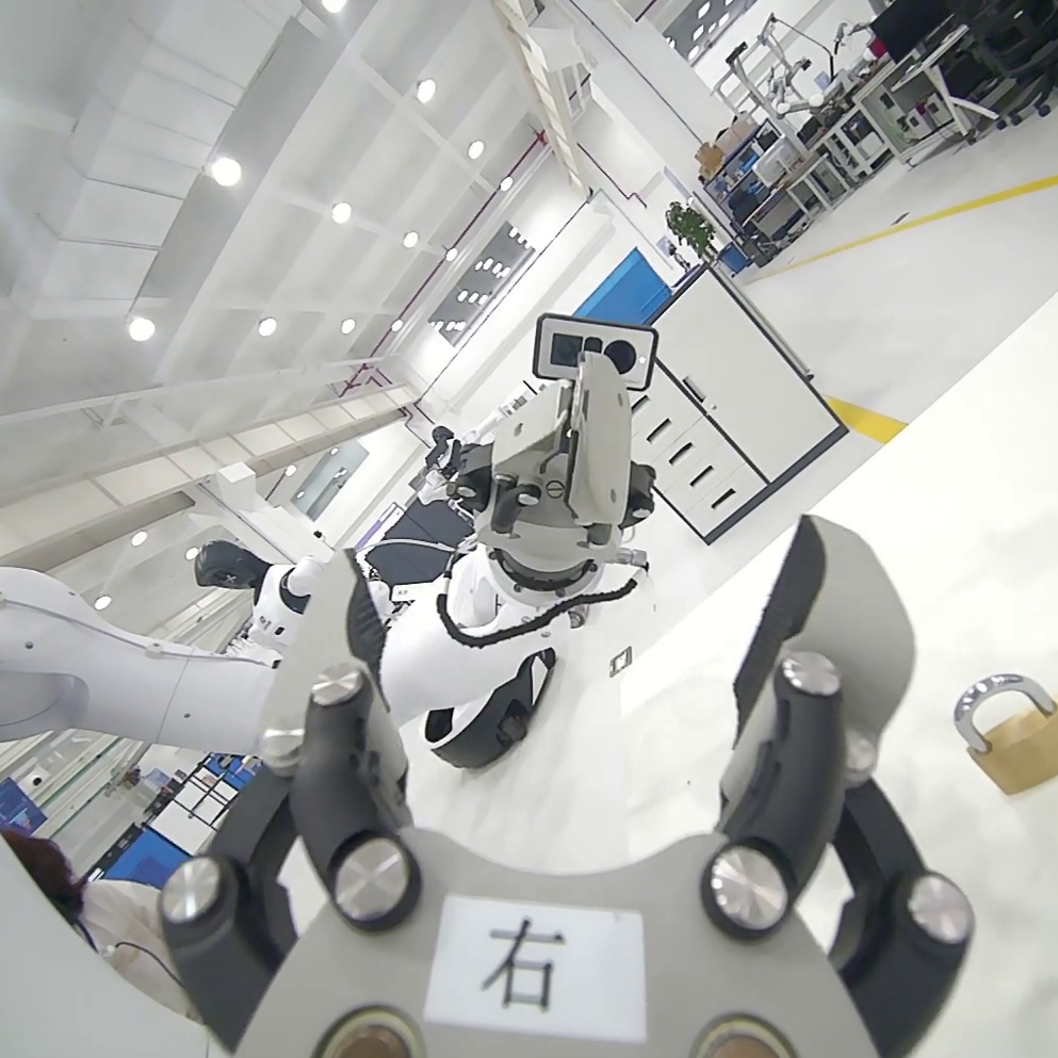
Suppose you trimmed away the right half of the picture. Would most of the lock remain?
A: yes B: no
B
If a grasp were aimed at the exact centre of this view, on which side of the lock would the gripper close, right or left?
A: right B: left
B
